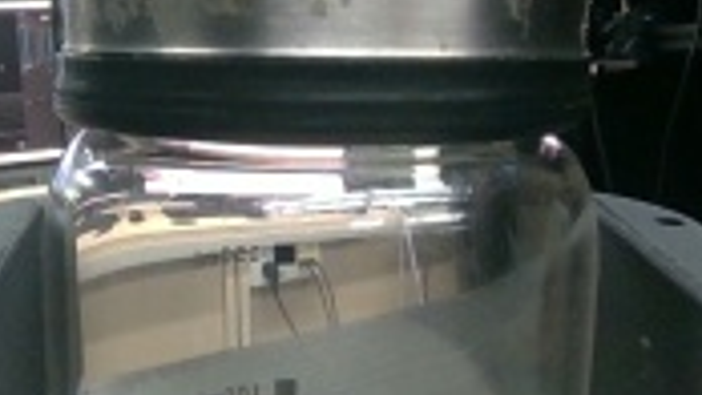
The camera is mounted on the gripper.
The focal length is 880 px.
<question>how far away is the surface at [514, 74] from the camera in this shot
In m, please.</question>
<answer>approximately 0.077 meters</answer>
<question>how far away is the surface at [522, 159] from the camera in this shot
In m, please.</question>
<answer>approximately 0.080 meters</answer>
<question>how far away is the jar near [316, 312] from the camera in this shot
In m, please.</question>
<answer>approximately 0.074 meters</answer>
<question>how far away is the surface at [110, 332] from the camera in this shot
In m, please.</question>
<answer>approximately 0.078 meters</answer>
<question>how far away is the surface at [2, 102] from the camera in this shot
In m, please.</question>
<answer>approximately 1.573 meters</answer>
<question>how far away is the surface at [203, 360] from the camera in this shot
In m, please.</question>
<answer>approximately 0.075 meters</answer>
